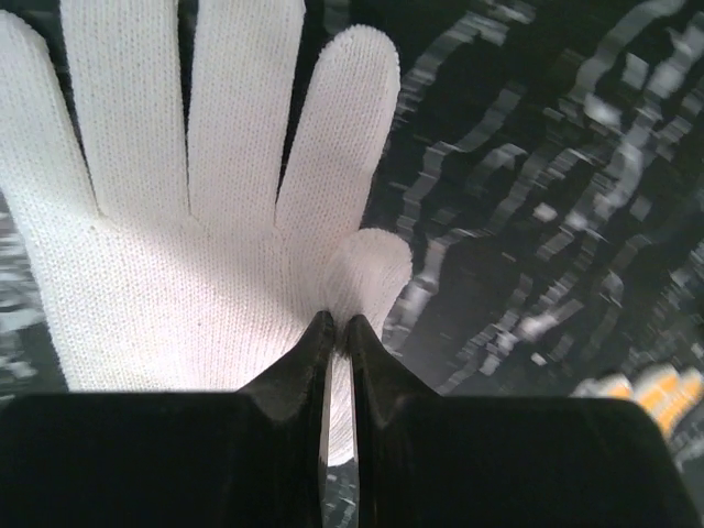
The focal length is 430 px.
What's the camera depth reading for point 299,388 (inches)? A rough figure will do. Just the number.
3

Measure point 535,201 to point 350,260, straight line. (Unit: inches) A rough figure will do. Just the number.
4

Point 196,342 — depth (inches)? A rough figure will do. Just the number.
6

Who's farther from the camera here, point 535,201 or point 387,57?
point 535,201

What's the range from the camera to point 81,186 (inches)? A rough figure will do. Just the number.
5

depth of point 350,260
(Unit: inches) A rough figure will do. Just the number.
6

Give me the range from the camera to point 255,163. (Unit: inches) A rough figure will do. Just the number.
5

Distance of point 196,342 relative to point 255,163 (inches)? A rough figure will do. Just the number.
3

